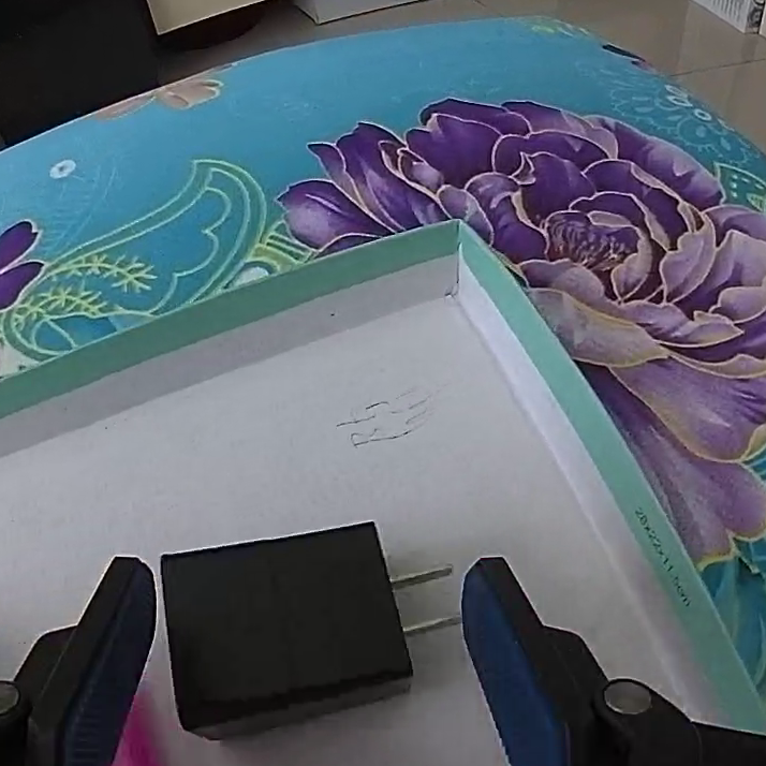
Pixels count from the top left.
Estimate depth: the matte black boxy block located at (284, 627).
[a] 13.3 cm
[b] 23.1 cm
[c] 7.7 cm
a
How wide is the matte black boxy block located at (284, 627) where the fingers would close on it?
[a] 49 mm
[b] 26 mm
a
